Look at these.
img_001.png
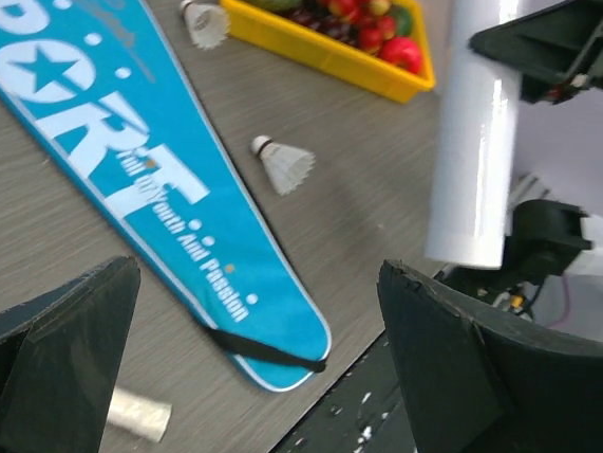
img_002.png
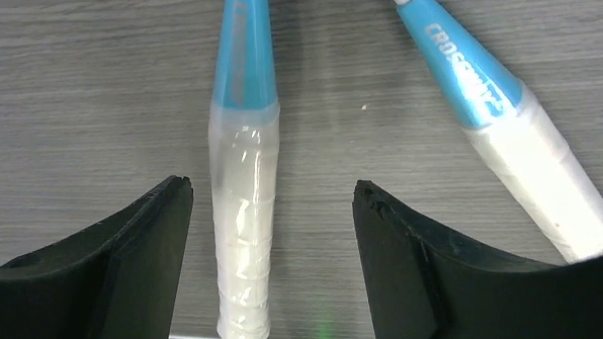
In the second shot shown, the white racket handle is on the right.
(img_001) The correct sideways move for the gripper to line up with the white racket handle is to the left.
